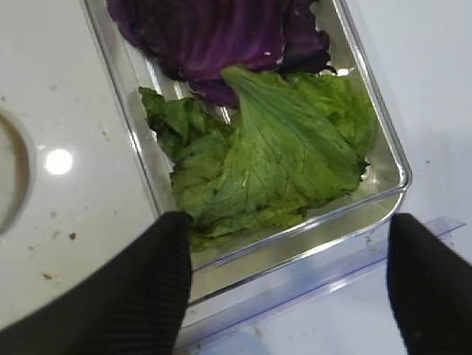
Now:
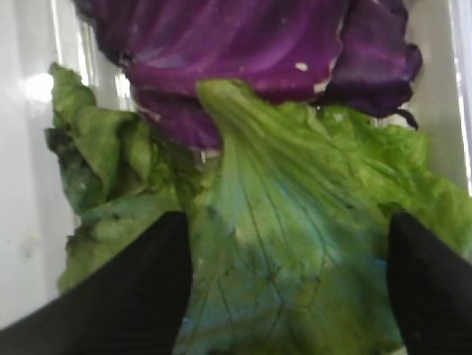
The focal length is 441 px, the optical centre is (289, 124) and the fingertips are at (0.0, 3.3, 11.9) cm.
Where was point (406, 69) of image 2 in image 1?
[320, 43]
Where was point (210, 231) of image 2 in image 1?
[242, 146]
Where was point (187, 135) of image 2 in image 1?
[220, 100]
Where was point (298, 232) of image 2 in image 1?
[286, 137]
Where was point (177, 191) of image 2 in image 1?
[221, 133]
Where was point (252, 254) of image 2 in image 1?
[266, 152]
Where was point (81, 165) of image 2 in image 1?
[168, 133]
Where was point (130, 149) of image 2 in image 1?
[192, 118]
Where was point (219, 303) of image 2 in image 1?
[256, 179]
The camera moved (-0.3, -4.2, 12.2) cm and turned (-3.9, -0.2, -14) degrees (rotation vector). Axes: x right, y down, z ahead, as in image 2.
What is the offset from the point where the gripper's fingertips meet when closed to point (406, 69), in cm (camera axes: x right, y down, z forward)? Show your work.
Match in image 1: (320, 43)
Lens distortion: small
With the camera's turn undone = (320, 43) rotated by (3.9, 0.2, 14) degrees = (345, 22)
Disparity in x = 345 − 406 = -61 px
Pixels from centre = 345 − 289 = 56 px
Depth = (focal length × move right − pixels from centre × move ahead) / disparity = (441 × (-0.3) − 56 × 12.2) / (-61) = (-132.3 − 683.2) / (-61) = -815.5 / (-61) = 13.4 cm
Right of the camera = (x − centre x) × depth / focal length = (406 − 289) × 13.4 / 441 = 3.6 cm
Down from the camera = (y − centre y) × depth / focal length = (69 − 124) × 13.4 / 441 = -1.7 cm
Offset = (right, down, depth) − fingertips = (3.6, -1.7, 13.4) − (0.0, 3.3, 11.9) = (3.6, -5.0, 1.5) cm
Is that point where the fingertips would close? no
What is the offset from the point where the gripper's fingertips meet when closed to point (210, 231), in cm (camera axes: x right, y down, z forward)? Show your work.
Match in image 1: (242, 146)
Lens distortion: small
With the camera's turn undone = (242, 146) rotated by (3.9, 0.2, 14) degrees = (243, 104)
Disparity in y = 104 − 231 = -127 px
Pixels from centre = 104 − 124 = -20 px
Depth = (focal length × move down − pixels from centre × move ahead) / disparity = (441 × (-4.2) − (-20) × 12.2) / (-127) = (-1852.2 − (-244)) / (-127) = -1608.2 / (-127) = 12.7 cm
Right of the camera = (x − centre x) × depth / focal length = (210 − 289) × 12.7 / 441 = -2.3 cm
Down from the camera = (y − centre y) × depth / focal length = (231 − 124) × 12.7 / 441 = 3.1 cm
Offset = (right, down, depth) − fingertips = (-2.3, 3.1, 12.7) − (0.0, 3.3, 11.9) = (-2.3, -0.2, 0.8) cm
Is that point where the fingertips would close? maybe
